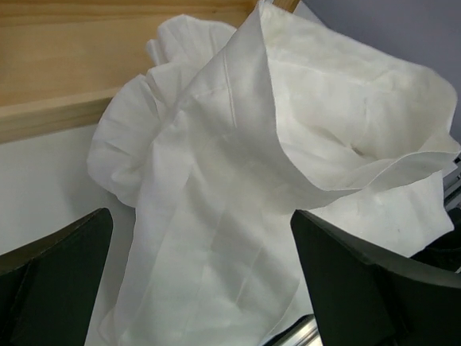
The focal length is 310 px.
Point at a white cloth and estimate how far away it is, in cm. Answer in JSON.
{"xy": [270, 144], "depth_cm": 20.1}
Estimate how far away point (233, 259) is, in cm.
29.8
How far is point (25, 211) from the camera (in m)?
0.37
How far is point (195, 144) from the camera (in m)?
0.26
